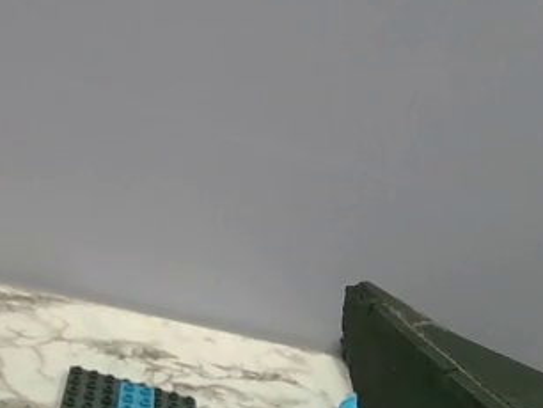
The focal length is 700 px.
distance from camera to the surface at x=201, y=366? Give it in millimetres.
~751 mm.

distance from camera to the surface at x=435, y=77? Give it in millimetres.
~776 mm.

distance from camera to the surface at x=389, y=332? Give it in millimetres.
~123 mm.

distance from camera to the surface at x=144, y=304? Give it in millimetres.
~810 mm.

